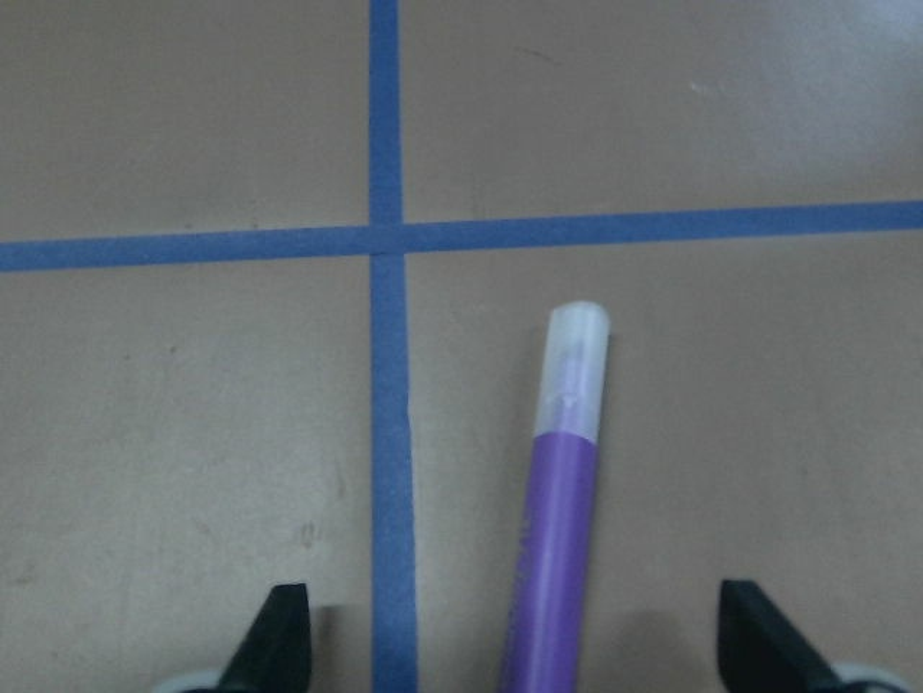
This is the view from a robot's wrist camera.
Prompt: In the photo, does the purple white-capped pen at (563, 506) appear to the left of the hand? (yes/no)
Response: No.

